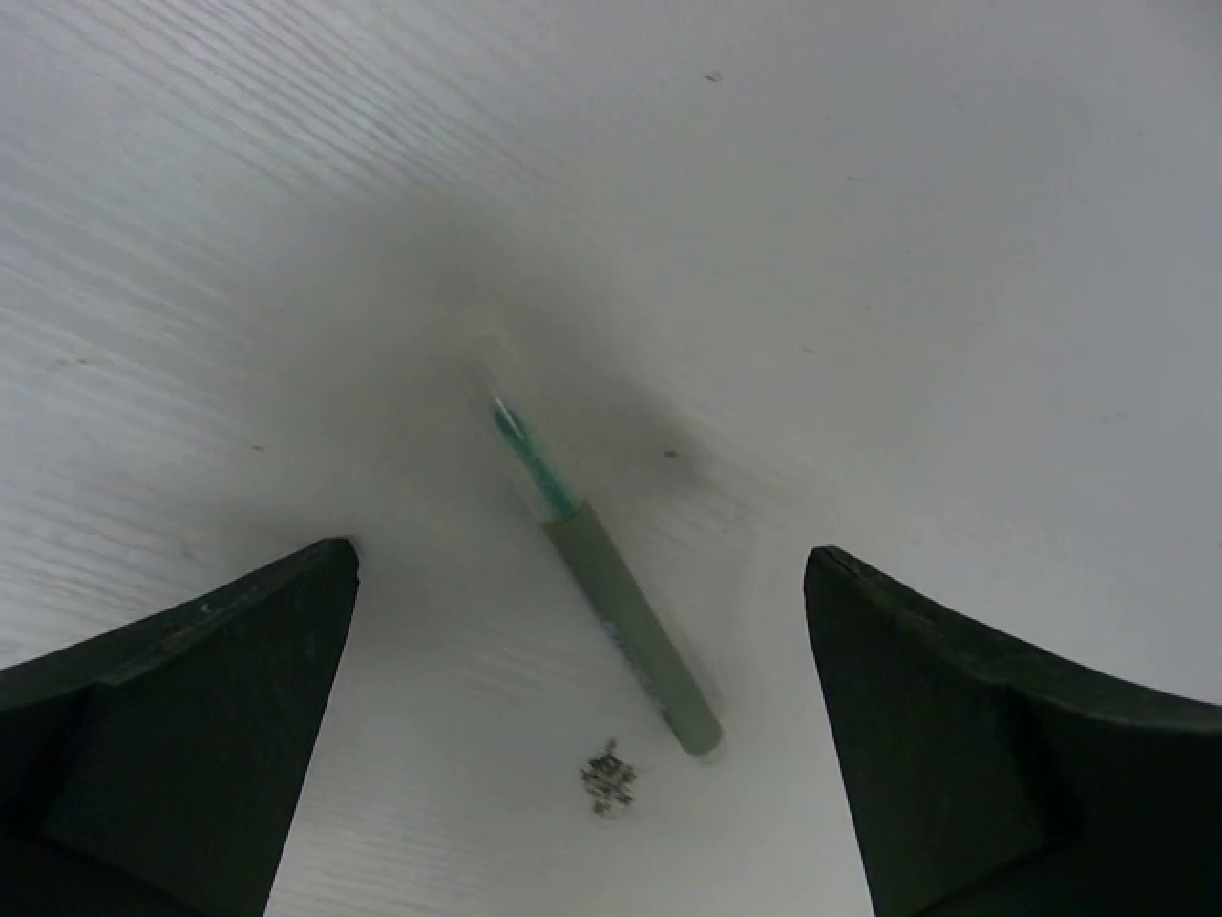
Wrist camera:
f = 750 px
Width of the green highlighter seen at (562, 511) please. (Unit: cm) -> Measured across, the green highlighter seen at (562, 511) comes to 1.1 centimeters.
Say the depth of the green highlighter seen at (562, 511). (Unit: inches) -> The camera is separated from the green highlighter seen at (562, 511) by 6.3 inches.
